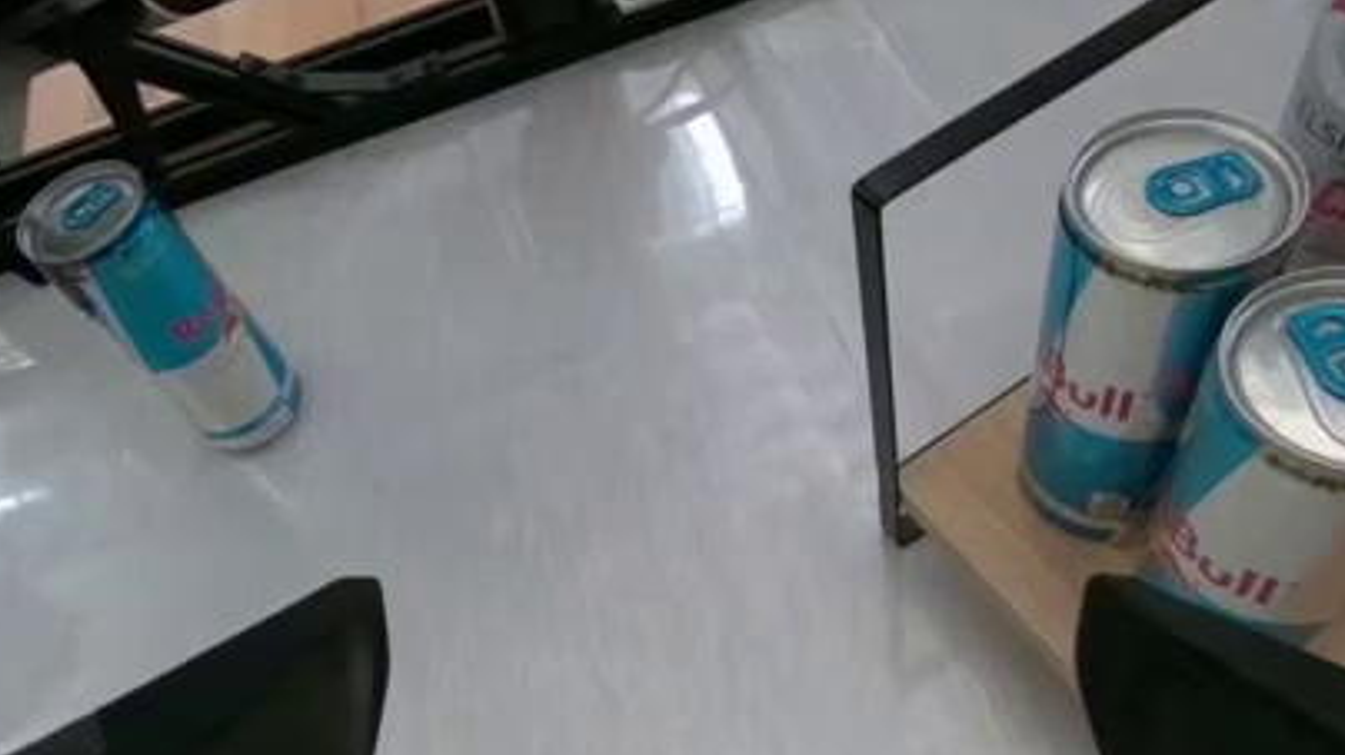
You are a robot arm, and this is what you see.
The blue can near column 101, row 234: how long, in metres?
0.141 metres
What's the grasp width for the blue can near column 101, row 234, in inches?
1.8 inches
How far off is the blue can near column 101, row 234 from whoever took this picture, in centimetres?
40.2 centimetres
